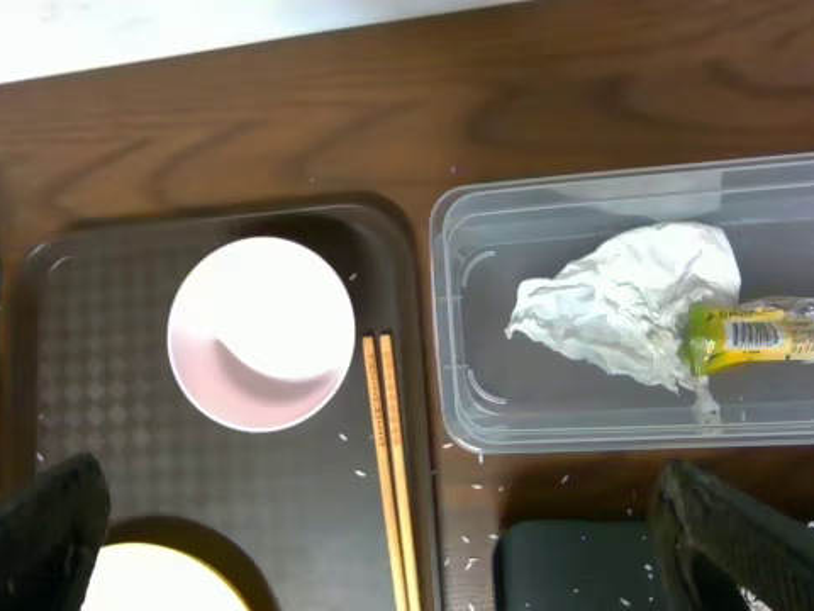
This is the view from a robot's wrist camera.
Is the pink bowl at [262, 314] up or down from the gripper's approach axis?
down
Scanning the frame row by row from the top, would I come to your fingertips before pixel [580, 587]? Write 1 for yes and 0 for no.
1
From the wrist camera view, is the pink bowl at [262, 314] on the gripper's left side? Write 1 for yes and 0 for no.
1
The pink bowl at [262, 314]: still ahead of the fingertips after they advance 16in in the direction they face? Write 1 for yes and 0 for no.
0
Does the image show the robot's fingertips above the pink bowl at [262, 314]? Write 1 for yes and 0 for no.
0
